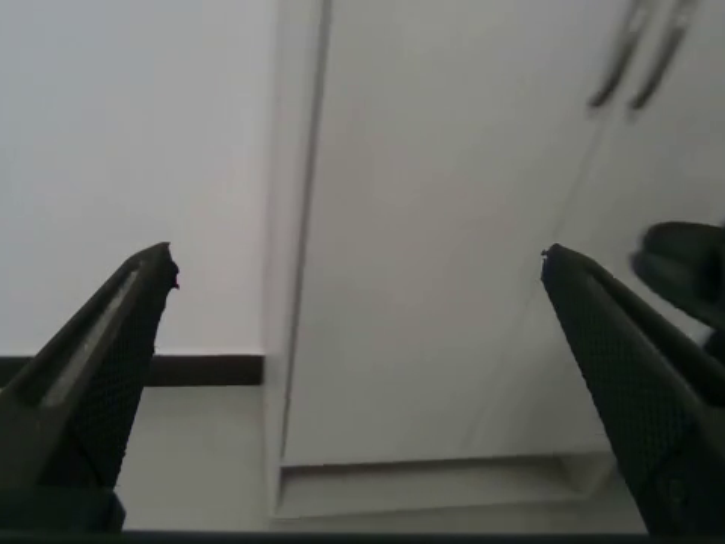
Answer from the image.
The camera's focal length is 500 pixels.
Give the depth of the spot at pixel x=594, y=500 relative to the camera. Report lengths in m. Digits only. 0.698
camera-to-spot at pixel x=224, y=324 minus camera-to-spot at pixel x=206, y=34, in m? Digits only. 0.190
Give the depth of the spot at pixel x=201, y=52 relative to the camera. Report lengths in m. Digits only. 0.466
please estimate depth for the spot at pixel x=511, y=53
Report lengths in m. Digits only. 0.308
In this image, is the spot at pixel x=358, y=514 over 0.3 m away from the camera? yes
How far is the spot at pixel x=494, y=487 from where the picture was taken, in m? Digits only. 0.671
